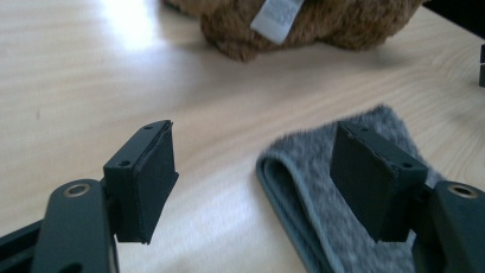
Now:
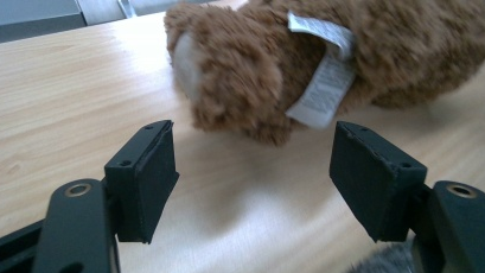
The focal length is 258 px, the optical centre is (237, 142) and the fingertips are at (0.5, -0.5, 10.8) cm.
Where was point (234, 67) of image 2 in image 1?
out of view
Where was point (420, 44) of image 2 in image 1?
out of view
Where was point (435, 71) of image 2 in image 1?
[377, 5]
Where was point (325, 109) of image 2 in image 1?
[283, 21]
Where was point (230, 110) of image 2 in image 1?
out of view
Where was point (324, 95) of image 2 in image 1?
[282, 7]
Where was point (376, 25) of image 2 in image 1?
out of view
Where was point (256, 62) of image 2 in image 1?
out of view
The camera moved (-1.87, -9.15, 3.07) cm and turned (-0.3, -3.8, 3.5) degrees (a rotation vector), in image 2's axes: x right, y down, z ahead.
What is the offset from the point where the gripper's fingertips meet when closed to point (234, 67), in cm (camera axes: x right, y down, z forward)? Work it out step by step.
In image 1: out of view, so can't triangulate
Estimated depth ≈ 15.6 cm
Right of the camera = (x - centre x) × depth / focal length = (234 - 237) × 15.6 / 258 = -0.2 cm
Down from the camera = (y - centre y) × depth / focal length = (67 - 142) × 15.6 / 258 = -4.5 cm
Offset = (right, down, depth) - fingertips = (-0.2, -4.5, 15.6) - (0.5, -0.5, 10.8) = (-0.7, -4.0, 4.8) cm
If I closed now, would that point be between the fingertips? no
